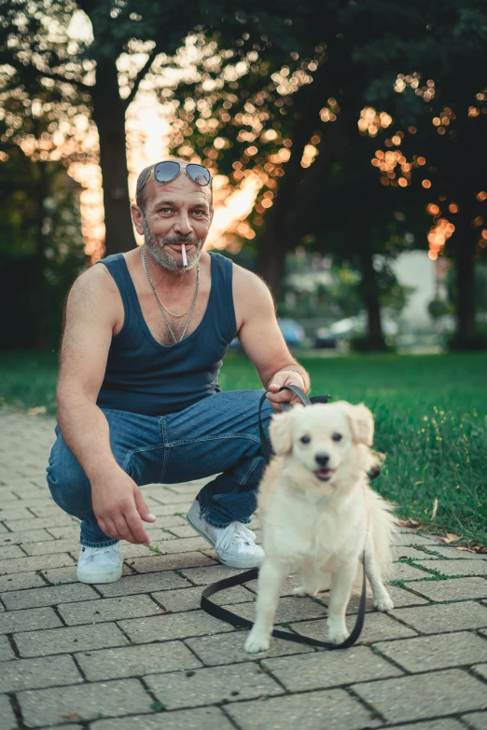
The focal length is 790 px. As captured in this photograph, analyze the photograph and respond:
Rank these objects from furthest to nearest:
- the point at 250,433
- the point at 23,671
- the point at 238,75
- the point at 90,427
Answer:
1. the point at 238,75
2. the point at 250,433
3. the point at 90,427
4. the point at 23,671

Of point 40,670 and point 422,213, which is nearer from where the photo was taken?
point 40,670

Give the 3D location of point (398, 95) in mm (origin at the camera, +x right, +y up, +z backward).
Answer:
(2680, 4652, -13570)

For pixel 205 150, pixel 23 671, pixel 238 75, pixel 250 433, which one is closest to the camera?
pixel 23 671

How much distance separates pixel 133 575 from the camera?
3.71m

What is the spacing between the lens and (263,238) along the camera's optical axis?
23266 mm

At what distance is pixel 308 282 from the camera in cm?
7631

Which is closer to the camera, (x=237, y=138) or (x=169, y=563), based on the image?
(x=169, y=563)

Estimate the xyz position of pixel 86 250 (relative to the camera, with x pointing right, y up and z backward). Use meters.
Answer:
(-6.08, 4.44, -30.42)

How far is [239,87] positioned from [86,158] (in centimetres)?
900

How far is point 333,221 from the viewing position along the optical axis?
2550 centimetres

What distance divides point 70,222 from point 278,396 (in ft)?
91.0

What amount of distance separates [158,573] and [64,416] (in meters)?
0.95

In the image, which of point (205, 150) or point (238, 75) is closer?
point (238, 75)

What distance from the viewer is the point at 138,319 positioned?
12.4 ft

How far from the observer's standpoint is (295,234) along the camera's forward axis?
22.8 m

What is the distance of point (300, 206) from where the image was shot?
2197cm

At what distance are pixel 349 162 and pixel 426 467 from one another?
63.3 feet

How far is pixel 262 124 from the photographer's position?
22.8 m

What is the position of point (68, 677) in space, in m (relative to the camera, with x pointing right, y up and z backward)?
(-0.58, -1.03, -2.59)

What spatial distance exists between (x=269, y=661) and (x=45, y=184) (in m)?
27.8

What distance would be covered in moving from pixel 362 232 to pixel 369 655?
25.8 meters

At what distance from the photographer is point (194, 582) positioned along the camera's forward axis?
3.59 m
